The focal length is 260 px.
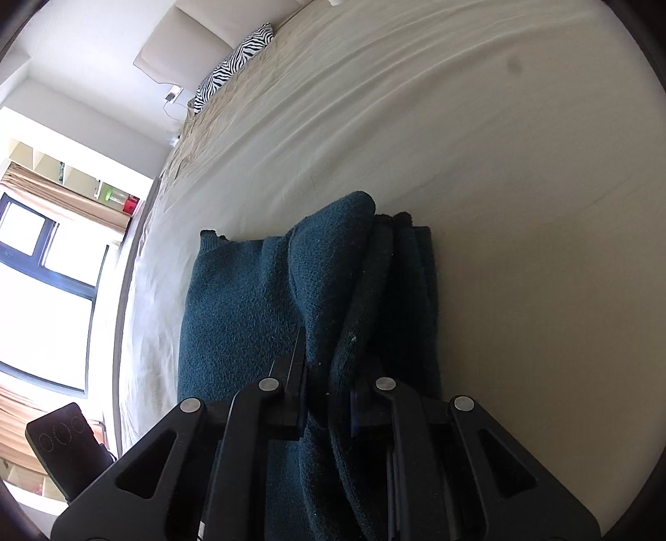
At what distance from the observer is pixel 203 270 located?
25.3 cm

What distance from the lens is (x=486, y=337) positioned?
11.3cm

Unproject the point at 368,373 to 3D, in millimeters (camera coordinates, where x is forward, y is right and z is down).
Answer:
(88, 15, 39)

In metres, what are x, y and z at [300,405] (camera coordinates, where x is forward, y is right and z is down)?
(0.072, -0.009, 0.043)

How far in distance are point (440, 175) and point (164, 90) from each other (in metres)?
2.067

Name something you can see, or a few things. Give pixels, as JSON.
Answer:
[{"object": "window", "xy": [42, 291]}, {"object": "teal garment", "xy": [249, 300]}]

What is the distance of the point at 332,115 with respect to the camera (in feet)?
0.853

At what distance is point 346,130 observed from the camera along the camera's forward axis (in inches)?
9.24

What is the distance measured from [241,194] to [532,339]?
14.09 inches

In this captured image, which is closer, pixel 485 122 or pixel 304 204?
pixel 485 122

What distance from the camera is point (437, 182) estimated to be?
0.517 ft

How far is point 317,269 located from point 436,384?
0.083 m

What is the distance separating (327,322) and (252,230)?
210mm

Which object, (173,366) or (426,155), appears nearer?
(426,155)

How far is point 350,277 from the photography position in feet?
0.379

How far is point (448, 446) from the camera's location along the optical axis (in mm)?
57

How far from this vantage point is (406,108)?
0.191 meters

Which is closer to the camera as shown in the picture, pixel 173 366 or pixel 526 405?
pixel 526 405
